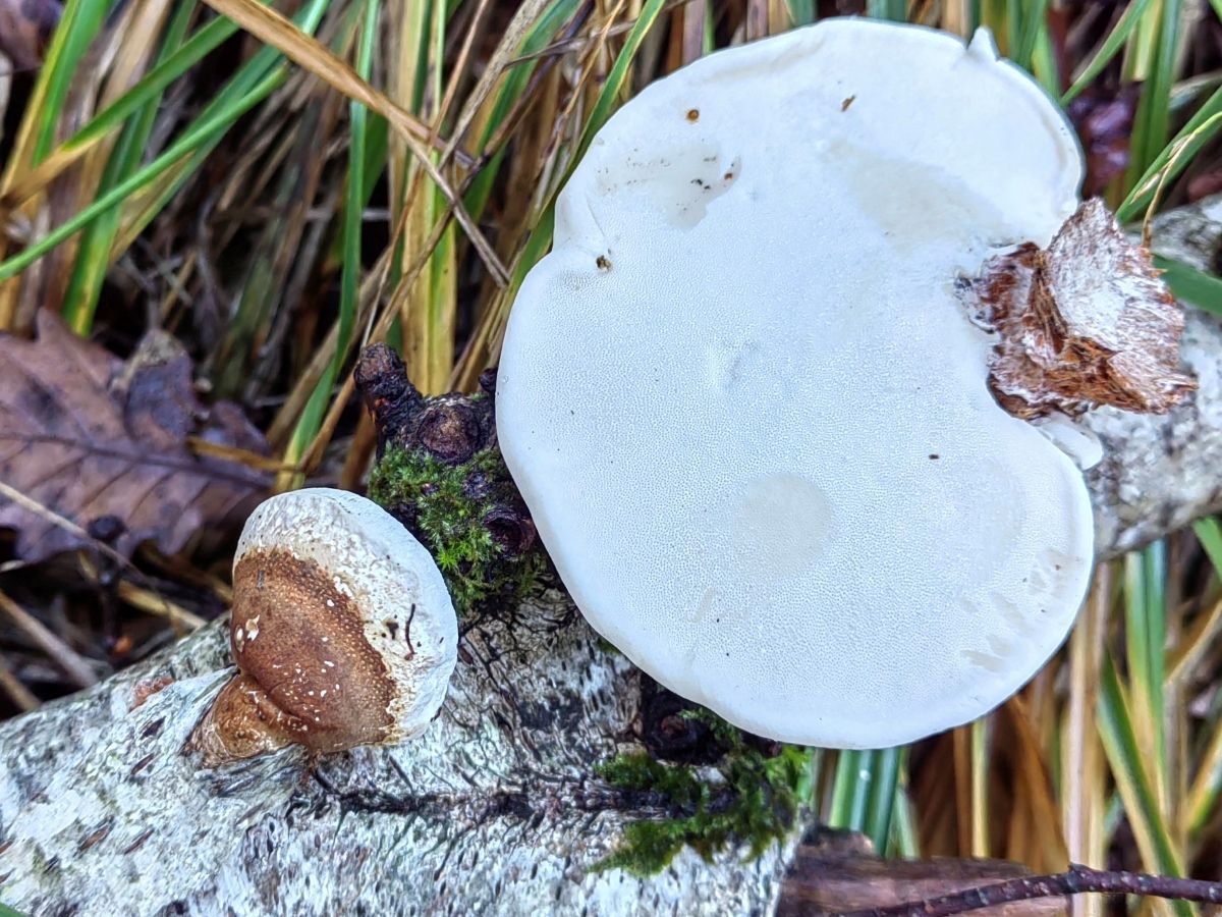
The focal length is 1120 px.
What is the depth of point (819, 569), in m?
0.20
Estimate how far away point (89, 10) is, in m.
0.27
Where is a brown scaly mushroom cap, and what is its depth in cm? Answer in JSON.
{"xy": [331, 630], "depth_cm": 19.3}
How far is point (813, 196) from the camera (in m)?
0.21
